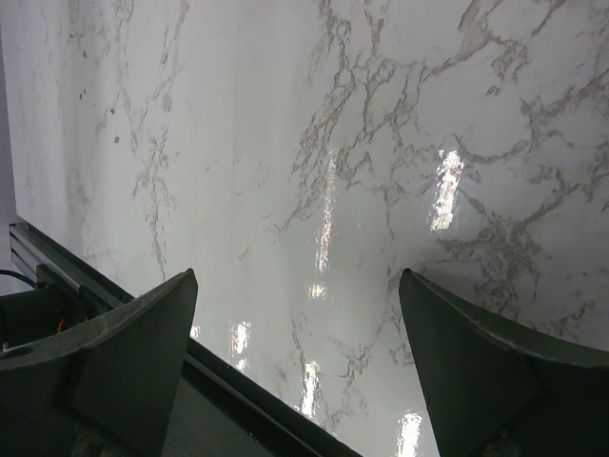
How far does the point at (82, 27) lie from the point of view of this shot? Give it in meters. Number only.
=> 0.354
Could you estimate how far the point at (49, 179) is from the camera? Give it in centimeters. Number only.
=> 47.9
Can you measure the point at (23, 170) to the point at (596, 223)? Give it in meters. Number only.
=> 0.694
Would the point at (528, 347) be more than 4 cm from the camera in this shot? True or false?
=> True
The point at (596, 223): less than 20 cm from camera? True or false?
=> True
